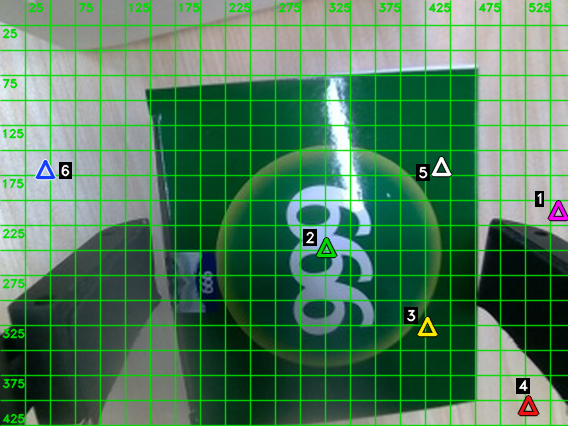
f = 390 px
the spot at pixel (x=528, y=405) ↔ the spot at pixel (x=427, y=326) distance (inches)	5.8
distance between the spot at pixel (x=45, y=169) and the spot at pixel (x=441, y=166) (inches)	6.5
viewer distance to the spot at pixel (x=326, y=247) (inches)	3.7
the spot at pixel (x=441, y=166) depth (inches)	3.7
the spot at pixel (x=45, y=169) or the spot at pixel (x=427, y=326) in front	spot at pixel (x=427, y=326)
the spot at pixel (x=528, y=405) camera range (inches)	7.7
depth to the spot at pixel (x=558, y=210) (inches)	7.0
